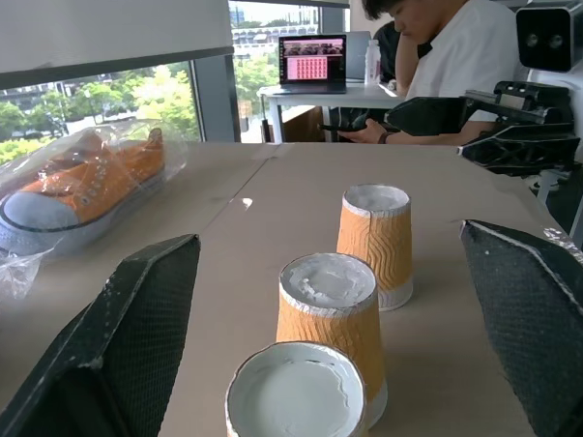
Please report the distance between the lens and pixel (119, 305). Measure in cm. -> approx. 6 cm
What distance is pixel (177, 255) from the camera at in cm? -> approx. 9 cm
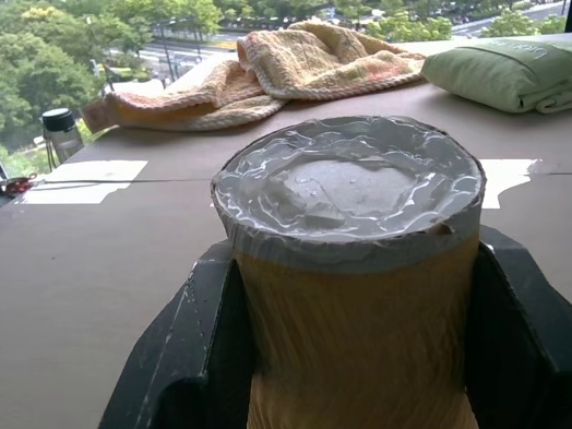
Please report the distance between the lens and pixel (237, 87). Measure in cm. -> approx. 42 cm
What distance is pixel (241, 139) from the camera at in cm? -> approx. 36 cm
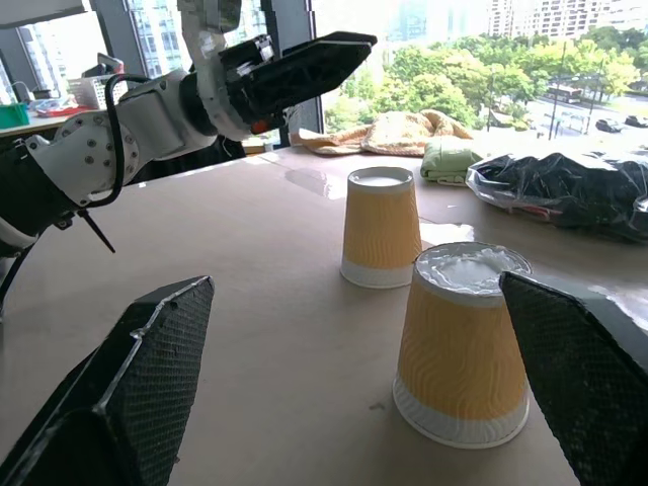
Please report the distance between the lens and pixel (108, 356). Measure in cm. -> approx. 6 cm
What distance is pixel (555, 236) from the camera at in cm? -> approx. 38 cm
